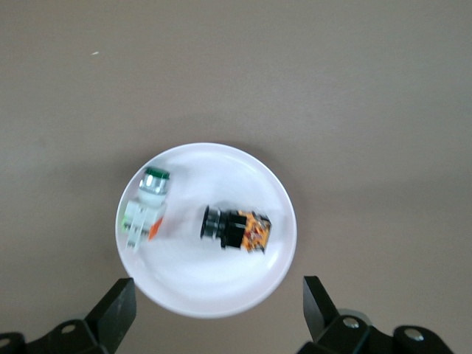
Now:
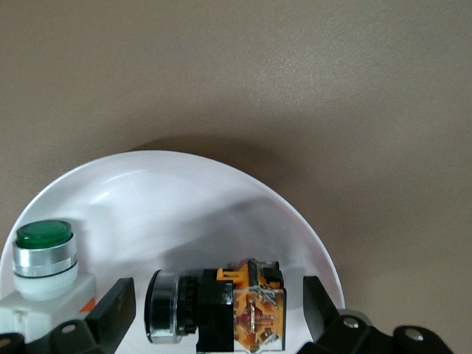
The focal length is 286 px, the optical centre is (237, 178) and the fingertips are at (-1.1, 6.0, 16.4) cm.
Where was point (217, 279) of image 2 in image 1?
[238, 215]
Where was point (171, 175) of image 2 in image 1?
[224, 158]
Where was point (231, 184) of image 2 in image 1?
[253, 169]
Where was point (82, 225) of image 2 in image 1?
[170, 174]
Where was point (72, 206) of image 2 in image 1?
[168, 164]
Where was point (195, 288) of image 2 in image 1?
[228, 217]
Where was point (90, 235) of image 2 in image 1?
[173, 181]
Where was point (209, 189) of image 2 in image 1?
[241, 170]
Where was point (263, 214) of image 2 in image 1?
[265, 187]
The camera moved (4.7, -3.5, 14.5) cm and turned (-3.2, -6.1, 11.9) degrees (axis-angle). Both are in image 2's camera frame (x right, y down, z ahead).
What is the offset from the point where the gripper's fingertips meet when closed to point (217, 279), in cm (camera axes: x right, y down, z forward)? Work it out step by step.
In image 1: (238, 215)
Lens distortion: small
With the camera's turn undone = (238, 215) rotated by (3.2, 6.1, -11.9) degrees = (274, 195)
Parallax in y = 195 - 279 = -84 px
Pixels from centre = 195 - 178 = 17 px
Depth = (focal length * move down - pixels from centre * move ahead) / parallax = (286 * (-3.5) - 17 * 14.5) / (-84) = (-1001 - 246.5) / (-84) = -1247.5 / (-84) = 14.9 cm
Right of the camera = (x - centre x) * depth / focal length = (217 - 237) * 14.9 / 286 = -1.0 cm
Down from the camera = (y - centre y) * depth / focal length = (279 - 178) * 14.9 / 286 = 5.3 cm
From the fingertips = (right, down, depth) - fingertips = (-1.0, 5.3, 14.9) - (-1.1, 6.0, 16.4) = (0.1, -0.7, -1.5) cm
Would closing now pinch that exact spot? yes
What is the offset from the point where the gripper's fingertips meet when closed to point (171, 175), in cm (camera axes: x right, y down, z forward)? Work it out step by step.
In image 1: (224, 158)
Lens distortion: small
With the camera's turn undone = (224, 158) rotated by (3.2, 6.1, -11.9) degrees = (249, 142)
Parallax in x = 249 - 171 = 78 px
Pixels from centre = 249 - 237 = 12 px
Depth = (focal length * move right - pixels from centre * move ahead) / parallax = (286 * 4.7 - 12 * 14.5) / 78 = (1344.2 - 174) / 78 = 1170.2 / 78 = 15.0 cm
Right of the camera = (x - centre x) * depth / focal length = (171 - 237) * 15.0 / 286 = -3.5 cm
Down from the camera = (y - centre y) * depth / focal length = (175 - 178) * 15.0 / 286 = -0.2 cm
From the fingertips = (right, down, depth) - fingertips = (-3.5, -0.2, 15.0) - (-1.1, 6.0, 16.4) = (-2.4, -6.2, -1.4) cm
Would closing now pinch that exact spot? no
